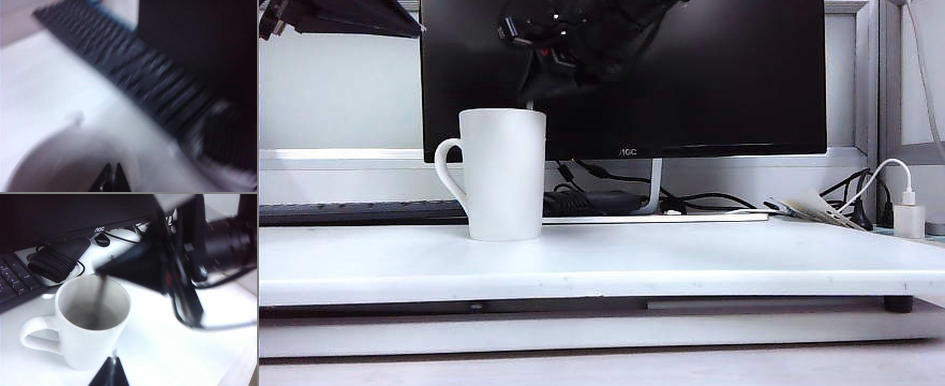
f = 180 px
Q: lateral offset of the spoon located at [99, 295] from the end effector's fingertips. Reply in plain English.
The lateral shift required before the jaws line up with the spoon located at [99, 295] is 1.3 in left.
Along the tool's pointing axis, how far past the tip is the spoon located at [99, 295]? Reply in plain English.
The forward distance from the fingertips along the approach axis to the spoon located at [99, 295] is 5.5 in.
